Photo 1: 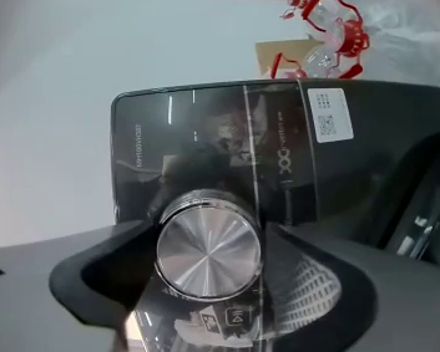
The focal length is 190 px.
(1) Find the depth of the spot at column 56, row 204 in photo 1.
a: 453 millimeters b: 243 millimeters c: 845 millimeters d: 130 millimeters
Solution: c: 845 millimeters
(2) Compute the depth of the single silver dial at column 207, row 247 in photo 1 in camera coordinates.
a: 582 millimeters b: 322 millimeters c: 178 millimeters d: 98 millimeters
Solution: d: 98 millimeters
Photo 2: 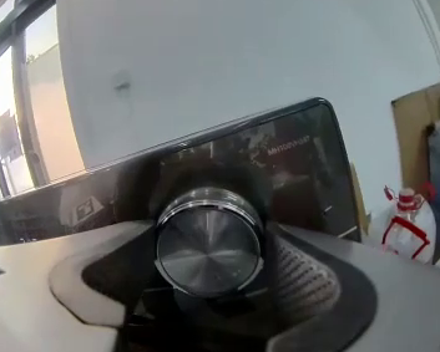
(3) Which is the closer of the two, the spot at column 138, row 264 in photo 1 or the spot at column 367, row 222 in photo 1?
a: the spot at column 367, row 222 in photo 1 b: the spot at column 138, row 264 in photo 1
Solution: b: the spot at column 138, row 264 in photo 1
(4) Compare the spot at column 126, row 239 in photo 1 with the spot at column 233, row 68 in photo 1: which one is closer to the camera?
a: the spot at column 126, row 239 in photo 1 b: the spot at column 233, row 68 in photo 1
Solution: a: the spot at column 126, row 239 in photo 1
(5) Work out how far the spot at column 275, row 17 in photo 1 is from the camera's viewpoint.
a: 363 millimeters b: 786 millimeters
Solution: b: 786 millimeters
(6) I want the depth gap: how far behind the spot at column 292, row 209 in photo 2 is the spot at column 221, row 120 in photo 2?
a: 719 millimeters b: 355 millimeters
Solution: a: 719 millimeters
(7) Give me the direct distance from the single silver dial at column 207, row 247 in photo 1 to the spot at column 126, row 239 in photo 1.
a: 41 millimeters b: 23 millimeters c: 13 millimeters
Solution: a: 41 millimeters
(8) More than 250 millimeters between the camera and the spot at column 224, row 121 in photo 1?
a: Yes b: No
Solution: b: No
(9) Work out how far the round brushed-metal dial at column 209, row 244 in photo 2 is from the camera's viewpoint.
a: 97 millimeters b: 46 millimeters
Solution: a: 97 millimeters
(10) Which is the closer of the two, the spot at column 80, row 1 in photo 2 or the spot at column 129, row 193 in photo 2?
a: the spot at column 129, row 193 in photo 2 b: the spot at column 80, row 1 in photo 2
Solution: a: the spot at column 129, row 193 in photo 2
